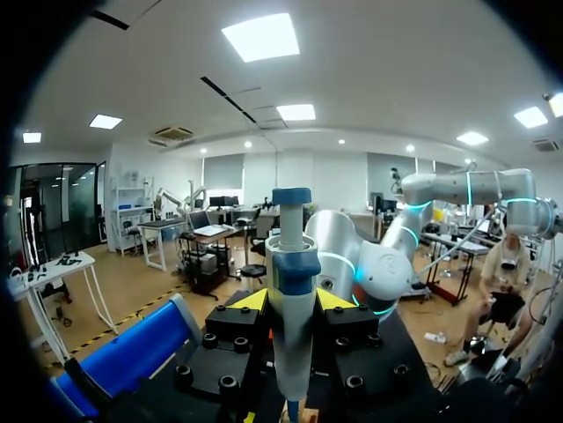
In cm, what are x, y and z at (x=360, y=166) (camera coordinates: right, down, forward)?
(202.4, -157.0, 499.3)

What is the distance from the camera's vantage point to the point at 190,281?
2282 mm

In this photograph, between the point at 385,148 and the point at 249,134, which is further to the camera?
the point at 385,148

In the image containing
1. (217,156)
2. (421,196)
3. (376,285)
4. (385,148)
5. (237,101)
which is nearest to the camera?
(376,285)

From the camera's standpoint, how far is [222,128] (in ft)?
11.286

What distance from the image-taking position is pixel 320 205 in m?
5.245

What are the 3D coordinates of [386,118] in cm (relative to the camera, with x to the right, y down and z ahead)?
(170.7, -180.6, 263.6)

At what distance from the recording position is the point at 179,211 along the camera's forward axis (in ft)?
7.924

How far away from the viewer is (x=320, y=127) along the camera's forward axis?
3428 millimetres

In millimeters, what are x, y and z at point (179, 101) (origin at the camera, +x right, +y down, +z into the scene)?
(-1630, -1749, 1981)

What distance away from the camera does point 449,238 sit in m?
1.832

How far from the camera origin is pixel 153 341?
164 millimetres

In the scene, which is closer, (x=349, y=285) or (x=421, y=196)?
(x=349, y=285)

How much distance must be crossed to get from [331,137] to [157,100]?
3.563 m

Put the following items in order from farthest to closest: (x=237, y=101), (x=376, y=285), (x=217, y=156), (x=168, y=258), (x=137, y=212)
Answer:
(x=217, y=156)
(x=137, y=212)
(x=168, y=258)
(x=237, y=101)
(x=376, y=285)

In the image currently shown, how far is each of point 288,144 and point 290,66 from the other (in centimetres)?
309.0

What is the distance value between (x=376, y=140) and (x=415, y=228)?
4.089 m

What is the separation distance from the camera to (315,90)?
2.060 meters

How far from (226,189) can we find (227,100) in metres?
3.749

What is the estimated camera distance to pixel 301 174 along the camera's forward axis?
5217 mm

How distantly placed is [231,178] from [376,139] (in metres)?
4.330

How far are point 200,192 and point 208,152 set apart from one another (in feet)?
7.911

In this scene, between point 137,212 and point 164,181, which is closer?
point 137,212
